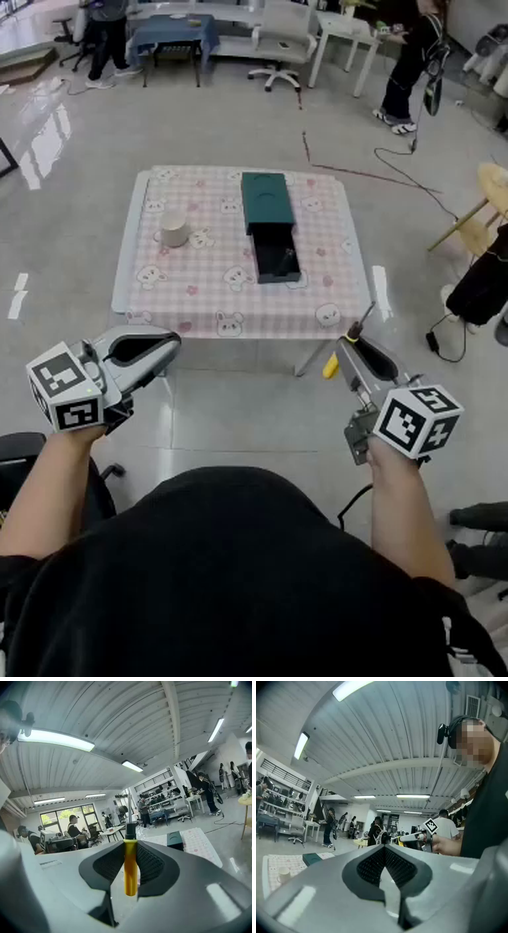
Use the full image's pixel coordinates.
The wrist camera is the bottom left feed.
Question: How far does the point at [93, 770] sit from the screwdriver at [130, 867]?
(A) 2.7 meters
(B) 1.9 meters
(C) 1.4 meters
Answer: (A) 2.7 meters

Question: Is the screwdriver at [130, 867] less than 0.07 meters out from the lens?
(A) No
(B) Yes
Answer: (A) No

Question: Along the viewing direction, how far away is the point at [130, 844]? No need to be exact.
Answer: 0.1 meters

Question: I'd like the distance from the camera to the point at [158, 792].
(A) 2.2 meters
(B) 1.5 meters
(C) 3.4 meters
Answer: (C) 3.4 meters

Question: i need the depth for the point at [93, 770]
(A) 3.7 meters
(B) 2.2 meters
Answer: (B) 2.2 meters

